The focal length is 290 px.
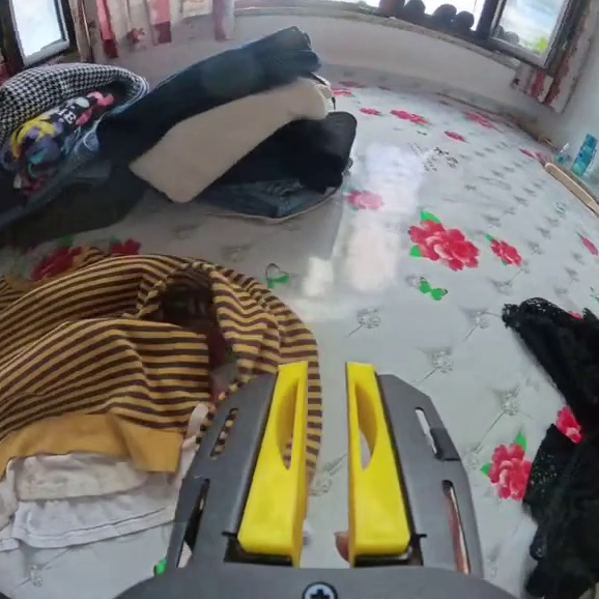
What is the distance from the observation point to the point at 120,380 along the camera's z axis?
363 mm

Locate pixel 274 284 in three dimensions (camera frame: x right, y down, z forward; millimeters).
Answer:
(-45, -27, 519)

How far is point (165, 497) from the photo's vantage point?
0.301m

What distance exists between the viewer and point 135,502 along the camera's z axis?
29.8cm

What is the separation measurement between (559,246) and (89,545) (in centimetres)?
127.4

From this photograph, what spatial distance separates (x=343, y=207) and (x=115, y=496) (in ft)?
2.294

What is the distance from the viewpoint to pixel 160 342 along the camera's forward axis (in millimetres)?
384

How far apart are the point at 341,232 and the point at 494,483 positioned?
1.758ft

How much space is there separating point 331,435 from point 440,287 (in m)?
0.354

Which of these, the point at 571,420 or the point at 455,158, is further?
the point at 455,158

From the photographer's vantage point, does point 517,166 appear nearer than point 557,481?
No

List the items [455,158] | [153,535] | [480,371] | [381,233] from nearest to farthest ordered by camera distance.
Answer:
1. [153,535]
2. [480,371]
3. [381,233]
4. [455,158]

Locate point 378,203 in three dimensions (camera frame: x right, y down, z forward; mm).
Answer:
(185, -235, 684)

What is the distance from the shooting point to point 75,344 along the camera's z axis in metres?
0.356

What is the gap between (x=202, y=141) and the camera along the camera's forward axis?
0.515m

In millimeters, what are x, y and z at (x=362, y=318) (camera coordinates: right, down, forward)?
(103, 30, 477)

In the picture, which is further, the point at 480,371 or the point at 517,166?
the point at 517,166

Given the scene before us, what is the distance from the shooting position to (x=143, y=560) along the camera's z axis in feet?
0.820

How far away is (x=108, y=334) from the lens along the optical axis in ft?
1.193

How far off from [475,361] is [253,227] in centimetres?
49.7

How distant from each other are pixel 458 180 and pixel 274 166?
0.573m

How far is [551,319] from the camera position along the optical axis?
0.460 metres

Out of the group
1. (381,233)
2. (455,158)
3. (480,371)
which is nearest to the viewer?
(480,371)
